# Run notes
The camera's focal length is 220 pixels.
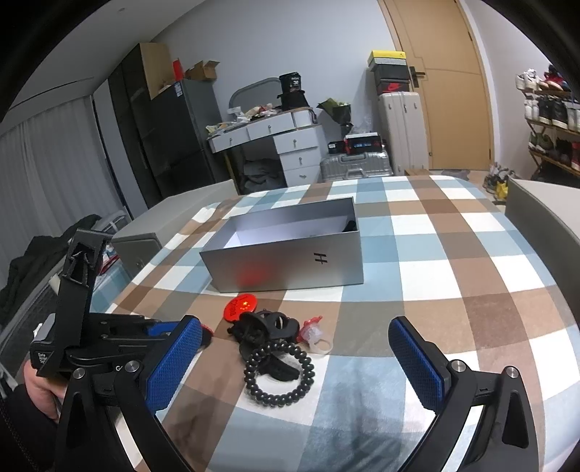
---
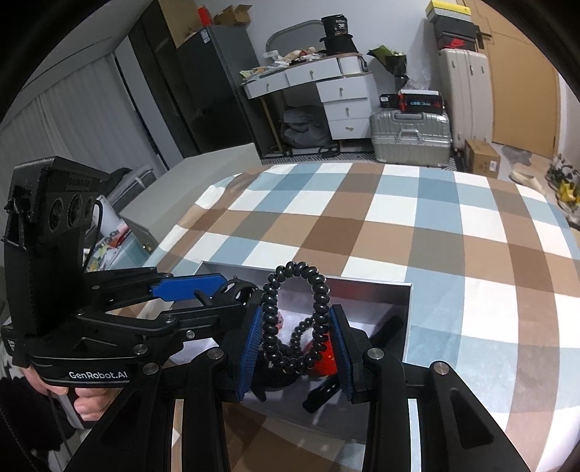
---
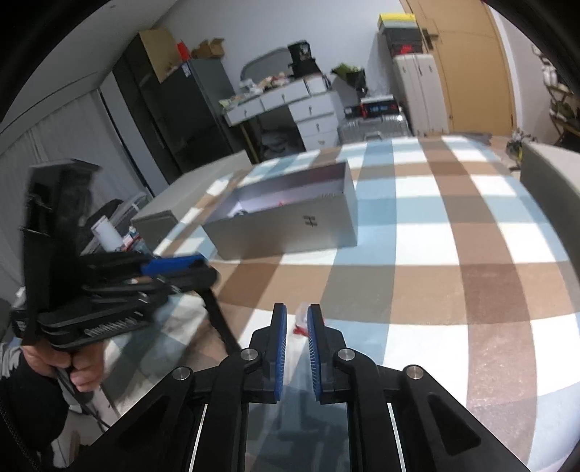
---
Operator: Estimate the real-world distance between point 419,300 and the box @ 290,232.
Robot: roughly 0.148m
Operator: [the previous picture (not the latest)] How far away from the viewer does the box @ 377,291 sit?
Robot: roughly 0.140m
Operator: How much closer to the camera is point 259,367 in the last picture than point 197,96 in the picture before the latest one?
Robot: 1.545m
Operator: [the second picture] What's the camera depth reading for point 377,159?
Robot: roughly 1.229m
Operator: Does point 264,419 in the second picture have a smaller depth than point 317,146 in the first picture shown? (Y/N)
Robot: Y
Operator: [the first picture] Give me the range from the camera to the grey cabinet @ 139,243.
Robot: roughly 0.521m
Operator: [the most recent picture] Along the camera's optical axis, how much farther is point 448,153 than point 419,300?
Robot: roughly 0.174m
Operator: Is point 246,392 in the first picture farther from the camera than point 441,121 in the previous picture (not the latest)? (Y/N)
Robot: N
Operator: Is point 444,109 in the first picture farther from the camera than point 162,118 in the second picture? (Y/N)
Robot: N
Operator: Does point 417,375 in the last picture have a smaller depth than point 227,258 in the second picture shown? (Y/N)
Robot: Y
